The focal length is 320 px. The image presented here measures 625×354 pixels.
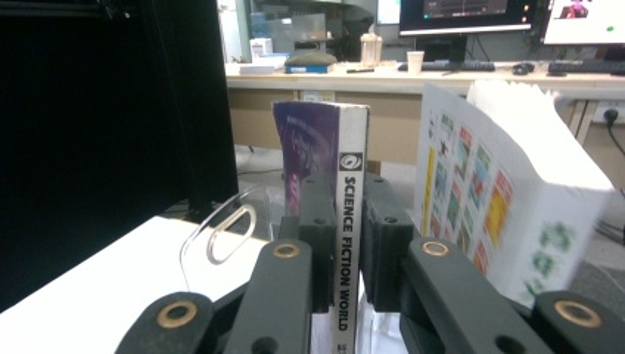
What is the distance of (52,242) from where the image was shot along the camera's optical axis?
3.860 ft

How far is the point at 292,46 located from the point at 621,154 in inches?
183.80

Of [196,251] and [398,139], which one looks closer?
[196,251]

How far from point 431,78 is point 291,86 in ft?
2.188

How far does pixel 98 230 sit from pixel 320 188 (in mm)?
1542

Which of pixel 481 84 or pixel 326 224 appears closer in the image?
pixel 326 224

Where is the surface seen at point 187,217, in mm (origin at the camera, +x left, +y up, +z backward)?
(661, -213, -1704)

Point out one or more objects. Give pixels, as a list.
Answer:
- clear acrylic stand (223, 238)

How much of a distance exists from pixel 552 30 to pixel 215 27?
1.484 meters

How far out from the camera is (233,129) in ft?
6.242

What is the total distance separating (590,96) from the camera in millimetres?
1152

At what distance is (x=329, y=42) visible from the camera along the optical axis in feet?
16.702

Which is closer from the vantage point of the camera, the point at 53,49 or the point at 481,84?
the point at 481,84

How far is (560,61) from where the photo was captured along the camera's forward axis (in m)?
1.494

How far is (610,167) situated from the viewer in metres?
1.231

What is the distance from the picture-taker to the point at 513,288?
10.5 cm

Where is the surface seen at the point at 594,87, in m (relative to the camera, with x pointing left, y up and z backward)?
(-1.009, 0.321, -1.137)

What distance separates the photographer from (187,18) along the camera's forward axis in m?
1.271
